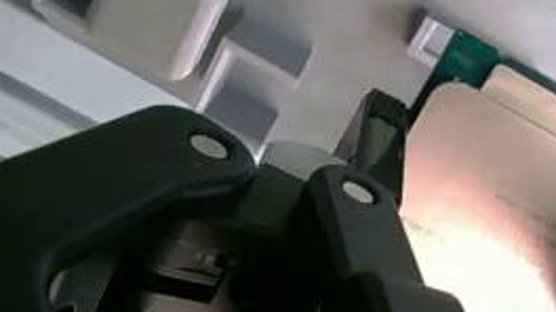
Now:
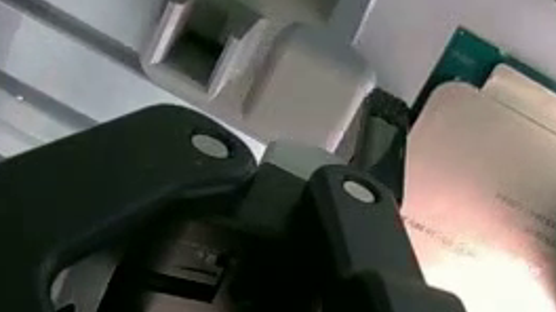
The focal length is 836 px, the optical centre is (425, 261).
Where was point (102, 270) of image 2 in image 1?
on the gripper
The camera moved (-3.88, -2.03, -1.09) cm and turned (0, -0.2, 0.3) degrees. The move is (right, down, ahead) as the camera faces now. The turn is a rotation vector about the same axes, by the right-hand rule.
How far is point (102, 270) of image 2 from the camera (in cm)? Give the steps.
In image 1: it moves with the camera, so can't triangulate
Estimated depth ~ 9.2 cm
